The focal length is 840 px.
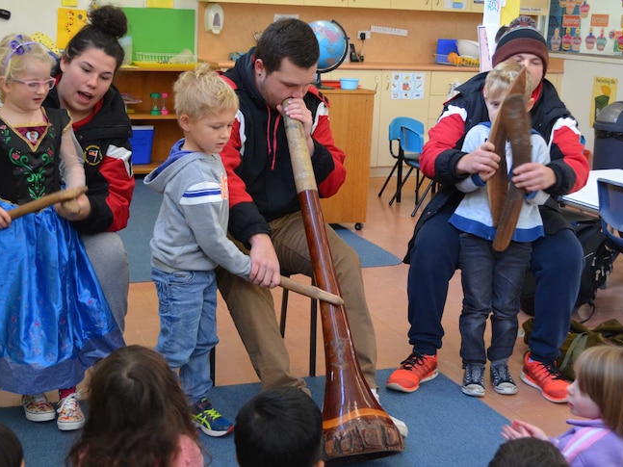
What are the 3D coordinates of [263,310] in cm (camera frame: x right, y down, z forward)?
(-15, 23, 254)

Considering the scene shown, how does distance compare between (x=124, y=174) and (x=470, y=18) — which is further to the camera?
(x=470, y=18)

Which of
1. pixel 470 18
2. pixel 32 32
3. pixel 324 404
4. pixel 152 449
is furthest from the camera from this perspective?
pixel 470 18

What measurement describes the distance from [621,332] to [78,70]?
2.20 metres

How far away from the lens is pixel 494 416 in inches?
110

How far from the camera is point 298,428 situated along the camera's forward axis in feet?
5.21

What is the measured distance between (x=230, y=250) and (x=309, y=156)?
450mm

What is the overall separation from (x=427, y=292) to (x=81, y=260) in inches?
46.7

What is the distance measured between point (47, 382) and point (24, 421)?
19 cm

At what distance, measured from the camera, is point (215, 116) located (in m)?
2.32

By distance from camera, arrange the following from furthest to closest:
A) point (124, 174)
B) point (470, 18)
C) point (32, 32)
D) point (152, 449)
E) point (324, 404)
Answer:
point (470, 18) > point (32, 32) > point (124, 174) > point (324, 404) > point (152, 449)

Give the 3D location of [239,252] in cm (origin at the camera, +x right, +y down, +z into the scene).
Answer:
(-21, 5, 239)

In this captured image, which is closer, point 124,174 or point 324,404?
point 324,404

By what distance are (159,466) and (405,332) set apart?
2140mm

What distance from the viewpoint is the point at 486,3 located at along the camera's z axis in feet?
13.1

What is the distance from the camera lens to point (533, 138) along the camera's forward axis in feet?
9.64

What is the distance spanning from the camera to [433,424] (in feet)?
8.84

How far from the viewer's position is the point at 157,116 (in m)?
6.51

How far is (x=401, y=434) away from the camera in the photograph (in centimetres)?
239

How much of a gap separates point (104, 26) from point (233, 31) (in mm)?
4445

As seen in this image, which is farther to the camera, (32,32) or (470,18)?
(470,18)

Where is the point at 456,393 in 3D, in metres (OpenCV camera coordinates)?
(0.51, 0.56, 2.95)

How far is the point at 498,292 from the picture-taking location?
299 centimetres
